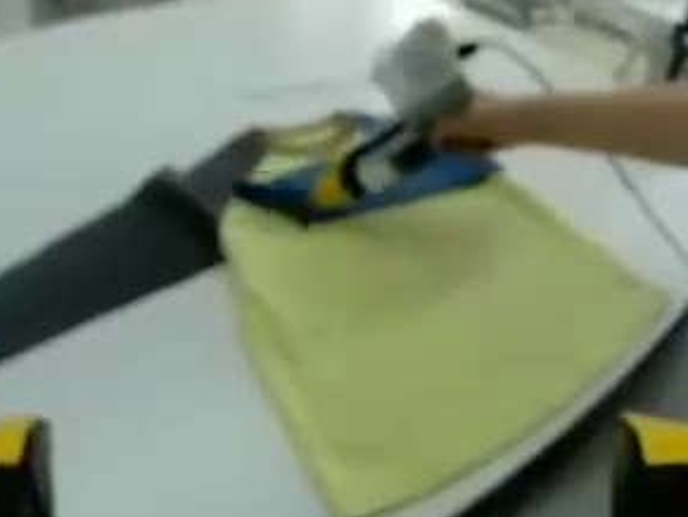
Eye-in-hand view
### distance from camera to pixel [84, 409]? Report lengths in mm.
about 304 millimeters

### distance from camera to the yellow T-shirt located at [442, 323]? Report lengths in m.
about 0.394 meters

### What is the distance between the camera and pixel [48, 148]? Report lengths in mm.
about 541 millimeters

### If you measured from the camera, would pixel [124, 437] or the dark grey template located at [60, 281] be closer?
pixel [124, 437]

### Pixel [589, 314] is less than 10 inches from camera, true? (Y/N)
N

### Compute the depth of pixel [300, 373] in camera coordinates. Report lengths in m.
about 0.346 meters

